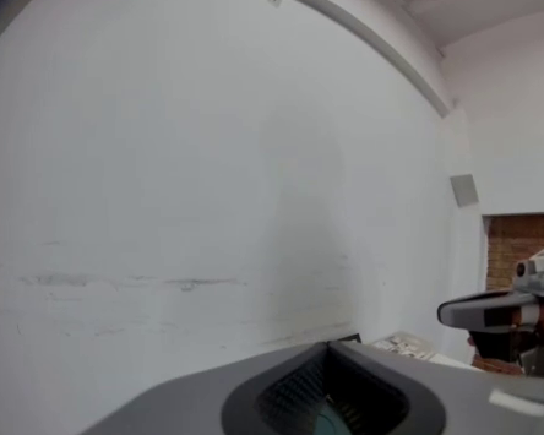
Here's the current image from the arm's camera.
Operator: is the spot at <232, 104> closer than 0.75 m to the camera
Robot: Yep.
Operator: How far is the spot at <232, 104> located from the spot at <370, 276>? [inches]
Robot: Best guess: 23.9 in.
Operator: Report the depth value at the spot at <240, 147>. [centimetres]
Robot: Approximately 41.7 cm.
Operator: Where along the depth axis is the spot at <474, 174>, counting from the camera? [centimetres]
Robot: That's 70.3 cm.
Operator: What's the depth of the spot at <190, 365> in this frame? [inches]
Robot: Approximately 12.3 in.
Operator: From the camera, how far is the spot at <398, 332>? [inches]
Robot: 20.1 in.
